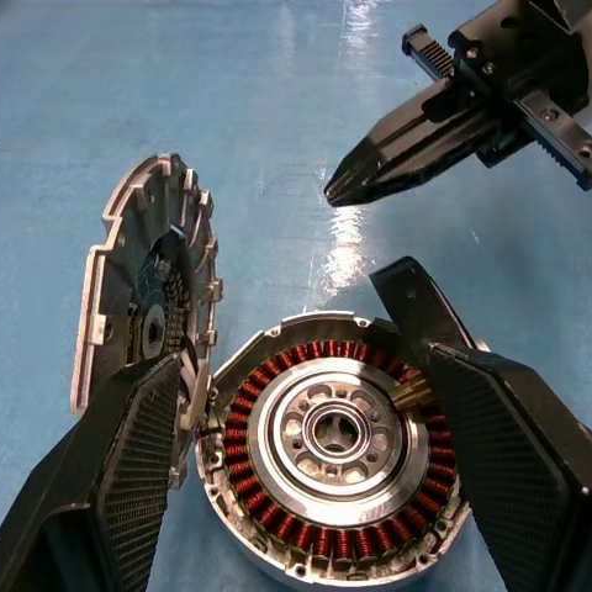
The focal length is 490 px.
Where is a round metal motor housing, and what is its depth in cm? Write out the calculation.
Location: (333, 486)
Endpoints: (219, 517), (423, 409)
Span in the image = √((423 - 219)² + (517 - 409)²) = 231 px
Real span ≈ 7.1 cm
Distance = focal length · real span / span in the image = 490 · 7.1 / 231 = 15.1 cm
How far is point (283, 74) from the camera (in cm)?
35.2
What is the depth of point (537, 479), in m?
0.068
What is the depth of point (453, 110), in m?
0.193
